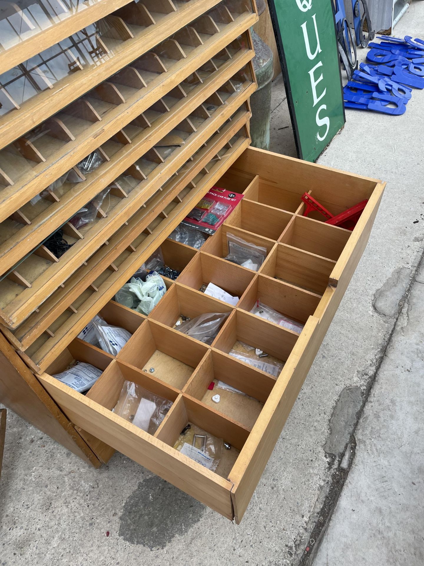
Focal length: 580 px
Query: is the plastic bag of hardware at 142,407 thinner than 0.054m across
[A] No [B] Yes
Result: [A] No
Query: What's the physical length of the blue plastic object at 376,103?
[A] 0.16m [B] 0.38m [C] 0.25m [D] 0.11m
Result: [C] 0.25m
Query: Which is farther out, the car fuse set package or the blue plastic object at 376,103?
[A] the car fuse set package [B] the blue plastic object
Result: [B] the blue plastic object
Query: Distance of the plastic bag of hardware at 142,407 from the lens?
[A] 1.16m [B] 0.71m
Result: [A] 1.16m
